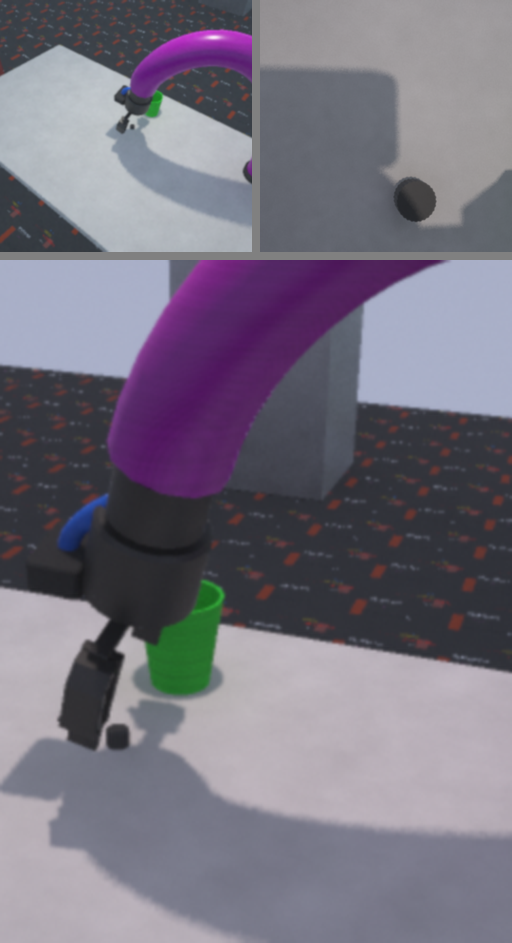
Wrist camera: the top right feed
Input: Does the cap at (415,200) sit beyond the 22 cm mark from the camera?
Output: No
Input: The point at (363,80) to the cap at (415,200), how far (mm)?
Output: Just about 59 mm.
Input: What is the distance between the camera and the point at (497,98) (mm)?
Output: The depth is 146 mm.
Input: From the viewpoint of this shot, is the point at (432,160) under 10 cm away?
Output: No
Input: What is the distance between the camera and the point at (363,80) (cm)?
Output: Somewhere near 14.1 cm.
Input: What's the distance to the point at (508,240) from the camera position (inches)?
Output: 5.5 in or so.
